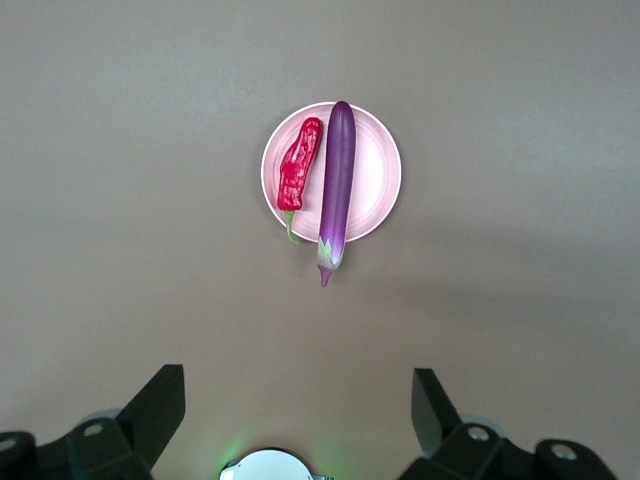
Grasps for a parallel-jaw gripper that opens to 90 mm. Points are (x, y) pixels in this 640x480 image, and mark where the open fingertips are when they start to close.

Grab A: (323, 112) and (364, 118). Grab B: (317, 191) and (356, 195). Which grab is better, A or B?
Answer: B

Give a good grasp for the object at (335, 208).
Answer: [[316, 195], [357, 199]]

